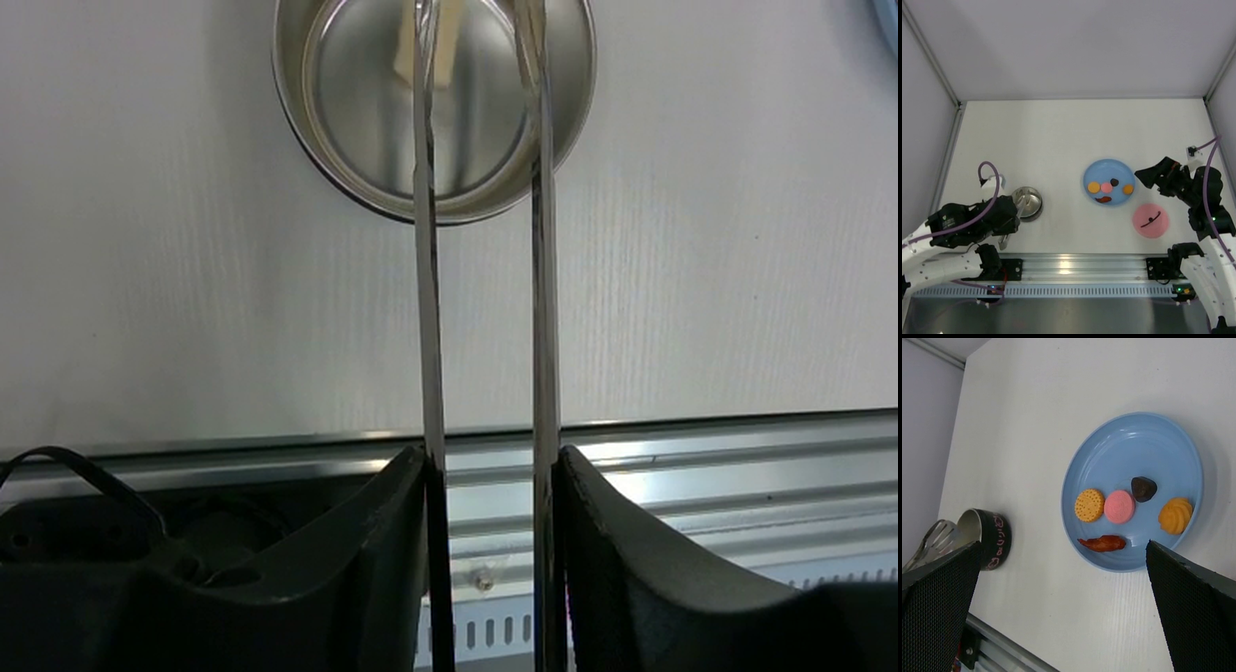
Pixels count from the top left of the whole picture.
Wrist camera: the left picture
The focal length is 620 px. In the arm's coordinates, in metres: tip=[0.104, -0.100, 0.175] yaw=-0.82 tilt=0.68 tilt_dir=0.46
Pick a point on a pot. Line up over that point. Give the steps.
Pot: pixel (352, 112)
Spot straight below the gripper: (421, 346)
Error right in the picture: about -0.027 m
Error up in the picture: about 0.109 m
Picture right, in the arm's axes = (cos(yaw), sin(yaw)) = (cos(-0.82), sin(-0.82)) = (0.682, -0.731)
Picture up, in the arm's axes = (-sin(yaw), cos(yaw)) = (0.731, 0.682)
Move = error right * picture right + error up * picture up = -0.027 * (0.682, -0.731) + 0.109 * (0.731, 0.682) = (0.061, 0.094) m
Target = tip + move = (0.104, -0.100) + (0.061, 0.094) = (0.165, -0.006) m
Length of the move = sqrt(0.061^2 + 0.094^2) = 0.112 m
Lined up already (within 0.02 m)? 0.112 >= 0.02, so no
